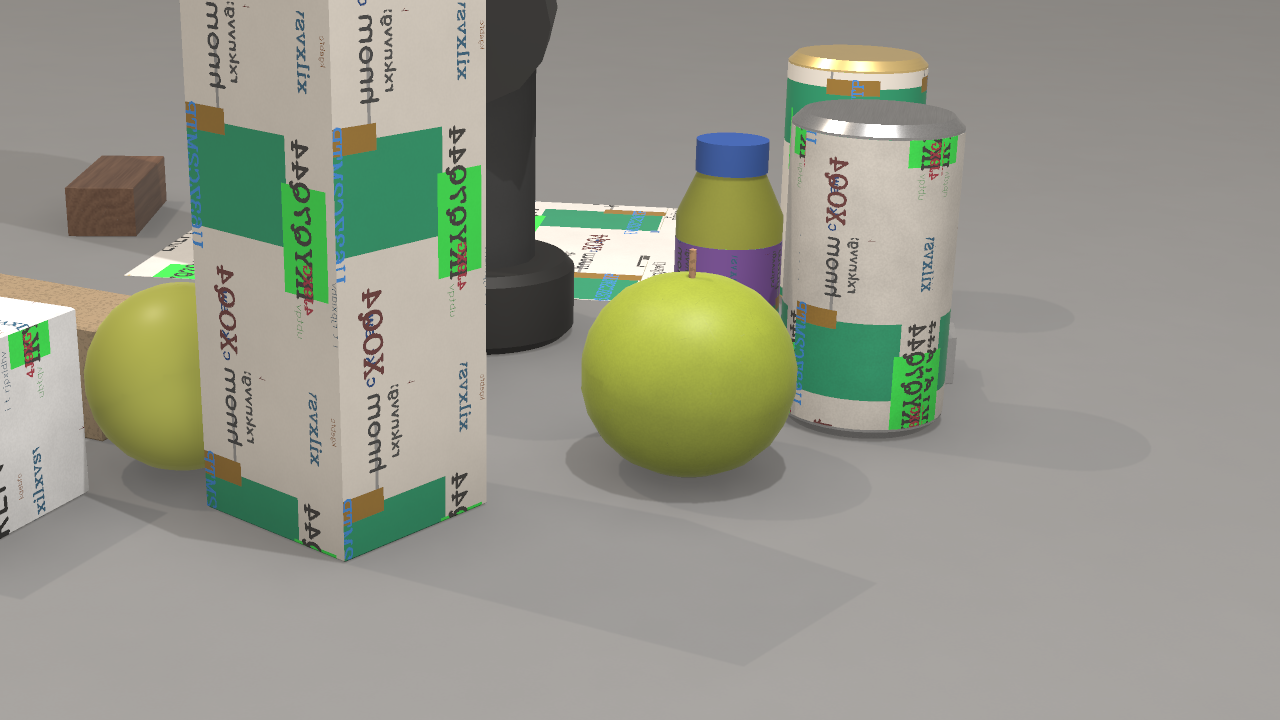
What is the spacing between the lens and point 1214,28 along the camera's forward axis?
2018 mm

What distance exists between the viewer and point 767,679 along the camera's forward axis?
47.9 centimetres

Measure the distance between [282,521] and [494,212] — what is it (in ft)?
0.753

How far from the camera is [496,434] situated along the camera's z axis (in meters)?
0.658

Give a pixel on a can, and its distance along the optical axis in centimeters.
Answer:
(871, 263), 63.9 centimeters

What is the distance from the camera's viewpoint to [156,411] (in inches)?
22.80

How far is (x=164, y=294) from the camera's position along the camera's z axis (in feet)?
1.945

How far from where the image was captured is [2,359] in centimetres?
54.3

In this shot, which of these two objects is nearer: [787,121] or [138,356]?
[138,356]

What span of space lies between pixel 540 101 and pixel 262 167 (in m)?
0.886

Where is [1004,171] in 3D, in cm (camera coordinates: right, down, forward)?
(24.8, -12.8, 117.2)

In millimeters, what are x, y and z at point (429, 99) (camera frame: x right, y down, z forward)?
(-65, -80, 530)

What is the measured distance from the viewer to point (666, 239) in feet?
3.154

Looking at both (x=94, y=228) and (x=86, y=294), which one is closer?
(x=86, y=294)

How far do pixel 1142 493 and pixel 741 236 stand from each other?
0.187m

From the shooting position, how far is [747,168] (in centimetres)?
69.5

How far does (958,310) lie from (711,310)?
0.926 feet

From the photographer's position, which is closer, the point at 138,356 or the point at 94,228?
the point at 138,356
